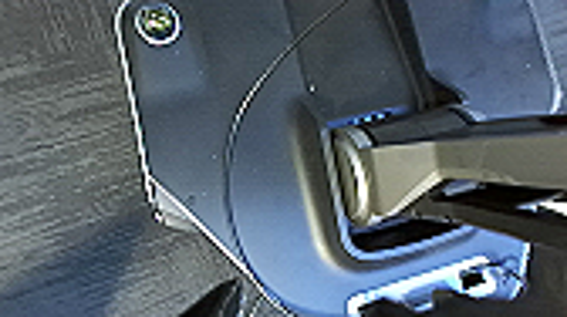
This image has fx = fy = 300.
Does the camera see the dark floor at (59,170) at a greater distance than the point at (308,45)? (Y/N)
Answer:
Y.
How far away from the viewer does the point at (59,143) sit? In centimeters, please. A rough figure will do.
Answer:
It's roughly 61cm from the lens.
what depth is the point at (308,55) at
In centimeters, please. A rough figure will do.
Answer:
It's about 46cm away.
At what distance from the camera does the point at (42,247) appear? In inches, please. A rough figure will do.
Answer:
The camera is 24in from the point at (42,247).
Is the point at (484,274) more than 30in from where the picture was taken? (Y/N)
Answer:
N.
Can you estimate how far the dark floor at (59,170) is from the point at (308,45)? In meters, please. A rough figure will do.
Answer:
Around 0.55m.
